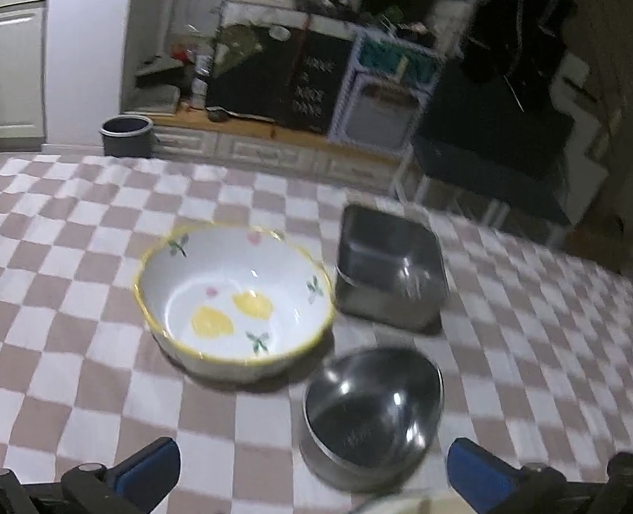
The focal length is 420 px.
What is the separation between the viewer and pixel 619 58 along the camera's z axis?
1652 millimetres

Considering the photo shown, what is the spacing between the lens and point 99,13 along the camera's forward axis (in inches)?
60.18

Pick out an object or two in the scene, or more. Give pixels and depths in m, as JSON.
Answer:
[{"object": "round steel bowl", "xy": [375, 415], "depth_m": 0.294}, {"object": "lemon-patterned bowl", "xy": [233, 305], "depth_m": 0.344}, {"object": "rectangular steel tray", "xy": [392, 271], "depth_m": 0.453}]

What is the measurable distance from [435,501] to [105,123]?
2.032 meters

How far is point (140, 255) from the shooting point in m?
0.377

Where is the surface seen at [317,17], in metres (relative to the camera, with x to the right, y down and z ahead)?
(0.005, -1.113, 1.724)

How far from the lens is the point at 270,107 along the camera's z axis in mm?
1987

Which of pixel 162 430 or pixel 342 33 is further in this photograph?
pixel 342 33

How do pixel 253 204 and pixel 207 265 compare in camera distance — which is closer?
pixel 207 265

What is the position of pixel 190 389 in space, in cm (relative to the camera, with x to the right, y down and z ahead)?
(-8.9, 9.1, 28.0)

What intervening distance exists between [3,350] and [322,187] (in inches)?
16.38

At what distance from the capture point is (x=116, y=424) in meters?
0.242

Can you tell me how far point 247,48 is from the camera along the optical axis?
1.815 meters

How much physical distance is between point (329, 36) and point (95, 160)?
1.589 m

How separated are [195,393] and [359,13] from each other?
2.033 meters

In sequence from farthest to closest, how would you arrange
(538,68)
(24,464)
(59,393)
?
(538,68) → (59,393) → (24,464)

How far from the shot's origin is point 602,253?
97.28 inches

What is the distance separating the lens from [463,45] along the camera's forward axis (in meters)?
1.686
